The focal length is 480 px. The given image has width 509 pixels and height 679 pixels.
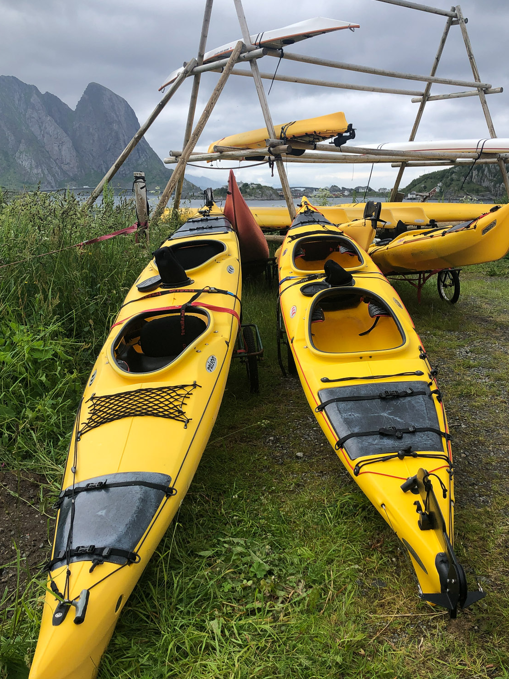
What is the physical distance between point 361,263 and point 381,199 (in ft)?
30.9

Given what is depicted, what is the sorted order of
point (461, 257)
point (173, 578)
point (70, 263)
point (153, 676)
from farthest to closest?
point (461, 257), point (70, 263), point (173, 578), point (153, 676)

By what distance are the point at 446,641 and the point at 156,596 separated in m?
1.37

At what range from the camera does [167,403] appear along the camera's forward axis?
9.84 feet

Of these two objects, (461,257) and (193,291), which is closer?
(193,291)

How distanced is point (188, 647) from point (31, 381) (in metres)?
2.52

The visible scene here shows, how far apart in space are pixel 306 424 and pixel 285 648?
7.02 feet

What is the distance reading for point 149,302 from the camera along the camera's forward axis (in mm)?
4107

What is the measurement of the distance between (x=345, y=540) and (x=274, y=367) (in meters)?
2.77

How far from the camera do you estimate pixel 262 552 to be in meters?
2.66

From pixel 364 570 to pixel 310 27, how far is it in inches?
326

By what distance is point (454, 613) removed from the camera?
1949mm

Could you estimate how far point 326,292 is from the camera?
4.10 m

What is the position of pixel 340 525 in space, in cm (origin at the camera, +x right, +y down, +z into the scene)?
(52, 111, 283)

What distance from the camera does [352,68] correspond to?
923 cm

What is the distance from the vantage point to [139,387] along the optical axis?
10.3ft

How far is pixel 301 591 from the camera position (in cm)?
240

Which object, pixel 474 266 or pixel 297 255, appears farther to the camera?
pixel 474 266

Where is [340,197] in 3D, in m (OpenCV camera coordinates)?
(2.79, -4.56, 15.42)

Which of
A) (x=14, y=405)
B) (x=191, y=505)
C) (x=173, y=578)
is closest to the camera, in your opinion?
(x=173, y=578)

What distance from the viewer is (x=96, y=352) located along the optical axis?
4713mm

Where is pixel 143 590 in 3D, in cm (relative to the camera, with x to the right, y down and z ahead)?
(-55, 126, 245)
